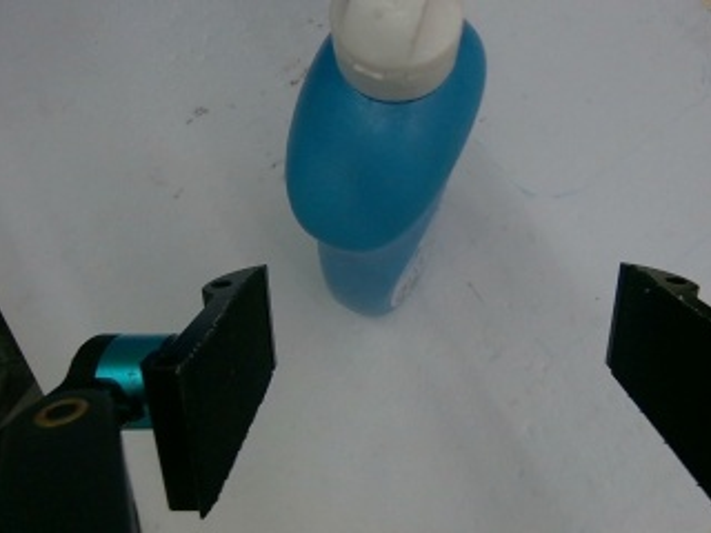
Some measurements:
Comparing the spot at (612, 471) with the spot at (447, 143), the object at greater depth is the spot at (612, 471).
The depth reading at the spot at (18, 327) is 297 millimeters.
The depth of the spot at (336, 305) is 289 millimeters.
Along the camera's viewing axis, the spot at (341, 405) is 275 millimeters out.
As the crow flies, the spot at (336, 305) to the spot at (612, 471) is 181 millimeters.
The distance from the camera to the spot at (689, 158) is 300 millimeters.
